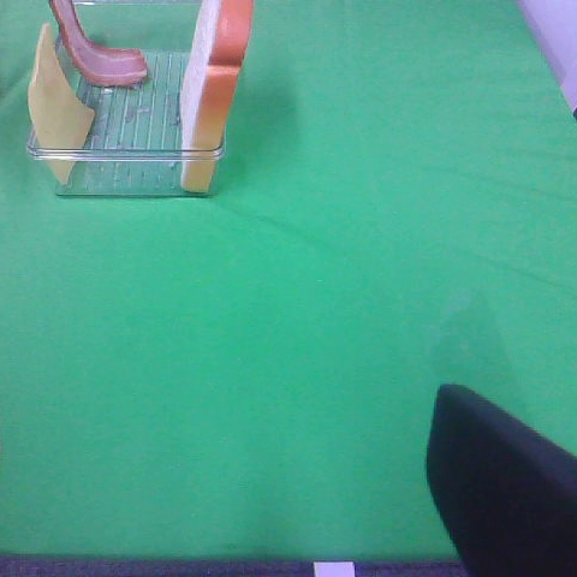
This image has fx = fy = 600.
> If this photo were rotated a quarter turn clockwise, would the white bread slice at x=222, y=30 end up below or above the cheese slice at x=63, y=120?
below
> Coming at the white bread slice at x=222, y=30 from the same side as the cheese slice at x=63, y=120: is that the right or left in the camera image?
left
